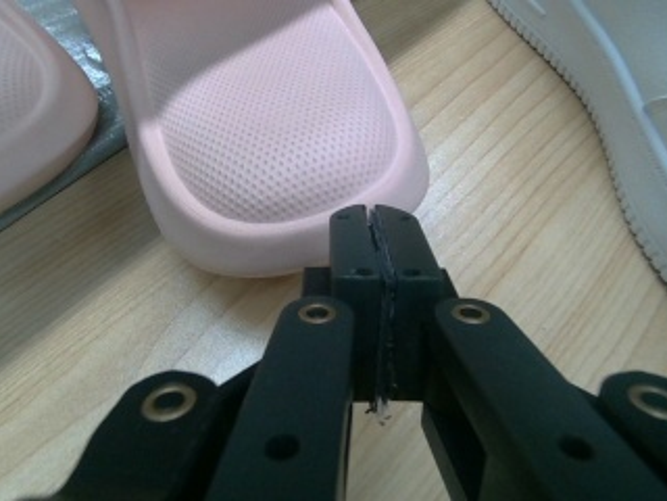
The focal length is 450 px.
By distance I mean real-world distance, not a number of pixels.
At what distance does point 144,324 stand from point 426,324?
10.8 cm

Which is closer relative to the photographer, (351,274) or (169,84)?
(351,274)

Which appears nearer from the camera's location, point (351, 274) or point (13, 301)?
point (351, 274)

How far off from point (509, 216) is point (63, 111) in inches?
6.53

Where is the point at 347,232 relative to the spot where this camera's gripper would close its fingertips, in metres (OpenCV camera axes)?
(-0.003, 0.001, -0.010)

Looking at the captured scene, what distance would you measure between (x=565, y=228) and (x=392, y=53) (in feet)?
0.369

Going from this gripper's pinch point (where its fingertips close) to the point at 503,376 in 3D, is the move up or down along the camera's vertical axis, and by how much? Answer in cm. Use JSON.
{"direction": "down", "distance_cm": 2.2}

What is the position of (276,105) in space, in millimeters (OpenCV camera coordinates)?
(-17, -43, 135)

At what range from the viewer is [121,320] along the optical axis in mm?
152

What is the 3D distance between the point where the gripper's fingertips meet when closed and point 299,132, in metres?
0.040

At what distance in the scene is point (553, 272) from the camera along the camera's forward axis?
0.547 feet

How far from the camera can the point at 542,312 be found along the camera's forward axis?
160 mm

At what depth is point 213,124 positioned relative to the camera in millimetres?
132

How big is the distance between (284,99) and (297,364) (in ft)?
0.312

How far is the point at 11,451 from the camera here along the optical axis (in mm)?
134

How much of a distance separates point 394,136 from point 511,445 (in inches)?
3.75

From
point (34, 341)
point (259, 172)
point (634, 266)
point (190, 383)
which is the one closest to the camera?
point (190, 383)

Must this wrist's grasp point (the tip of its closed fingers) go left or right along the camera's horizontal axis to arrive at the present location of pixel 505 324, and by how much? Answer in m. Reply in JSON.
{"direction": "right", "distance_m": 0.022}

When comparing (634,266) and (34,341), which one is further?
(634,266)

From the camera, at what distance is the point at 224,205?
12.5 cm

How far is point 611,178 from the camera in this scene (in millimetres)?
187

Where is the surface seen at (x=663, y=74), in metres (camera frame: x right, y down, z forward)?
(0.115, -0.061, 0.154)

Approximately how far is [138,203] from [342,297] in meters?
0.120

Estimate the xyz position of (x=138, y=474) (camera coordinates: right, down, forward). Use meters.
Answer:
(-0.022, 0.025, 0.050)

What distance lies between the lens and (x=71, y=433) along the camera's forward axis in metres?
0.137

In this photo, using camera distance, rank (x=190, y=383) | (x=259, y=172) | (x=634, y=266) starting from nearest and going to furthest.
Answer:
(x=190, y=383), (x=259, y=172), (x=634, y=266)

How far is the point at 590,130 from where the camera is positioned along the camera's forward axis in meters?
0.199
